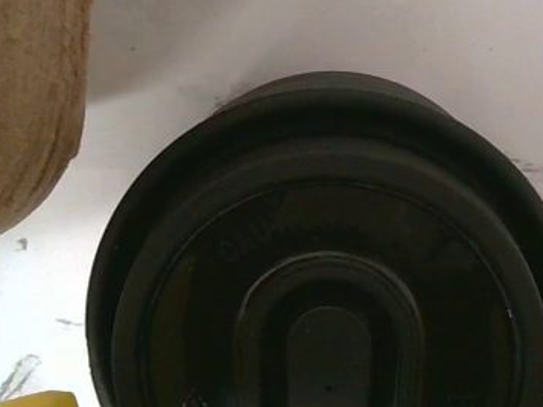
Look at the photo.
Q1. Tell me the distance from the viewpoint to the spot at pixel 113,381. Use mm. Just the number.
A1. 106

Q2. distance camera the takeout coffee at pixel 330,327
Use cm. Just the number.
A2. 9.4

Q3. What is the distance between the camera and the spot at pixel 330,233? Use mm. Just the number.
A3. 93

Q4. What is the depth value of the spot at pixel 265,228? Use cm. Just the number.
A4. 9.4

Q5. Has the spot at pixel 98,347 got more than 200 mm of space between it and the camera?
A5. no

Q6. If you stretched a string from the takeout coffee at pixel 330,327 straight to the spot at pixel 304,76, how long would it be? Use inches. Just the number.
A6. 2.7

